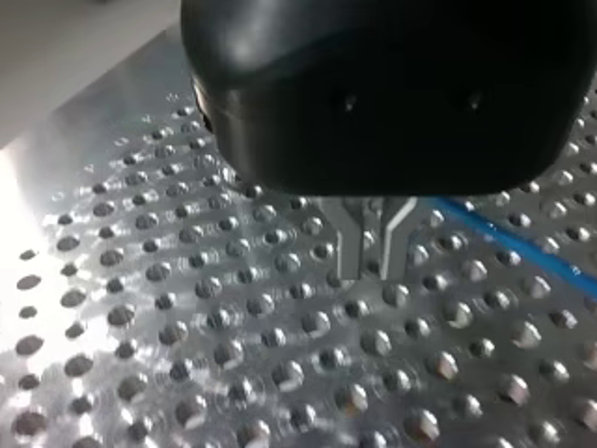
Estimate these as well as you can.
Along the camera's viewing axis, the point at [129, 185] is 9.4 inches out.
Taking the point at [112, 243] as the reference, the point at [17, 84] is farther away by 4.1 inches.
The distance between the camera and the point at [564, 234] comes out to 7.8 inches.
